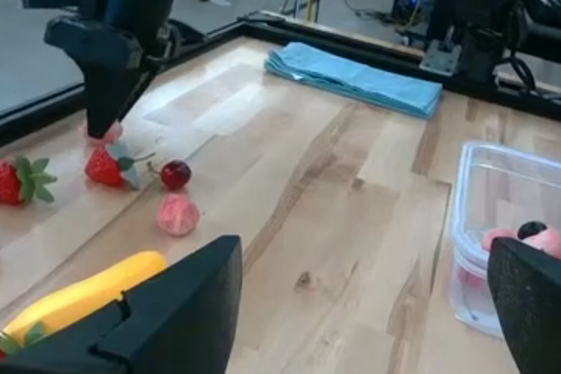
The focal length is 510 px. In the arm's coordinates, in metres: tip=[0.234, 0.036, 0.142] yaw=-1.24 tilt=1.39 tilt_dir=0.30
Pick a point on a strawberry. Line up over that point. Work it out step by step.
Strawberry: pixel (13, 182)
Spot straight below the gripper: below the picture
Error right in the picture ≈ -0.207 m
Error up in the picture ≈ 0.219 m
Picture right, in the arm's axes = (cos(yaw), sin(yaw)) = (cos(-1.24), sin(-1.24)) = (0.325, -0.946)
Picture up, in the arm's axes = (-sin(yaw), cos(yaw)) = (0.946, 0.325)
Move = error right × picture right + error up × picture up = -0.207 × (0.325, -0.946) + 0.219 × (0.946, 0.325) = (0.140, 0.267) m
Goal = tip + move = (0.234, 0.036) + (0.140, 0.267) = (0.374, 0.303) m
Distance to move = √(0.140² + 0.267²) = 0.301 m
Lined up before moving (within 0.02 m)? 0.301 ≥ 0.02, so no
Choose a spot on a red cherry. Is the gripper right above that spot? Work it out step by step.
Red cherry: pixel (177, 172)
Spot straight below the gripper: below the picture
Error right in the picture ≈ -0.104 m
Error up in the picture ≈ 0.268 m
Picture right, in the arm's axes = (cos(yaw), sin(yaw)) = (cos(-1.24), sin(-1.24)) = (0.325, -0.946)
Picture up, in the arm's axes = (-sin(yaw), cos(yaw)) = (0.946, 0.325)
Move = error right × picture right + error up × picture up = -0.104 × (0.325, -0.946) + 0.268 × (0.946, 0.325) = (0.220, 0.185) m
Goal = tip + move = (0.234, 0.036) + (0.220, 0.185) = (0.454, 0.221) m
Distance to move = √(0.220² + 0.185²) = 0.287 m
Lined up (within 0.02 m)? 0.287 ≥ 0.02, so no
